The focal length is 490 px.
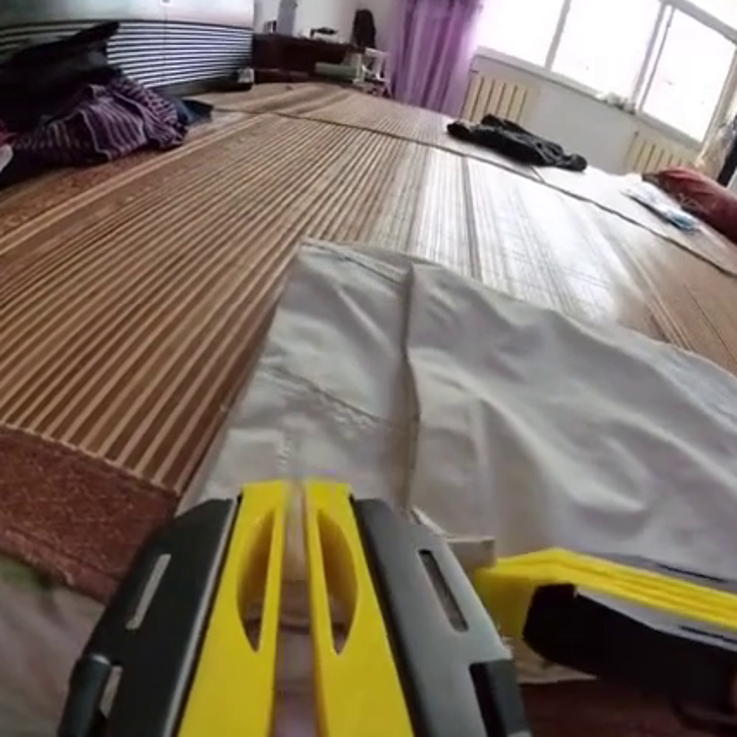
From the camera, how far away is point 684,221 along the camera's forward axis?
1.439 metres

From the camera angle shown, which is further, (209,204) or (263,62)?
(263,62)

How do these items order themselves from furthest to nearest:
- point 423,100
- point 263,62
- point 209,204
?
point 423,100 > point 263,62 > point 209,204

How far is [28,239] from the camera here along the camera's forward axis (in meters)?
0.437

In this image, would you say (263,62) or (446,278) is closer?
(446,278)

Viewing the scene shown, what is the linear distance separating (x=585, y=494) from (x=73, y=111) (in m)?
0.880

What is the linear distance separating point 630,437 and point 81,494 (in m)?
0.367

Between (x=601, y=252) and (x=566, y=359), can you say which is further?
(x=601, y=252)

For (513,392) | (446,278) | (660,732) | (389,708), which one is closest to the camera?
(389,708)

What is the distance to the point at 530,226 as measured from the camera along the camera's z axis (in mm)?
834

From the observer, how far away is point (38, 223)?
472 mm

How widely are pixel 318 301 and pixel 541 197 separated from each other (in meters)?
0.873

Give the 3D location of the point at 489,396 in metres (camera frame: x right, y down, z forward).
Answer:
(0.083, 0.017, 0.335)

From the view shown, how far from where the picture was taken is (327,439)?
10.42 inches

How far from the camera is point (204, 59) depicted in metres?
1.752

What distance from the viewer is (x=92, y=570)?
0.190m

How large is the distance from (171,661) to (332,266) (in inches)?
14.28

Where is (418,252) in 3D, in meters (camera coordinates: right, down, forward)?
(0.063, -0.143, 0.606)

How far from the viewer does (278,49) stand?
2.316 metres

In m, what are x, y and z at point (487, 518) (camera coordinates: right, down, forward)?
(0.066, 0.078, 0.254)

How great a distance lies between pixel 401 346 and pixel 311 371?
79 millimetres

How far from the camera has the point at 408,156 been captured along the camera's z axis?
40.19 inches

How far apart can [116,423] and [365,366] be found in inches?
6.34
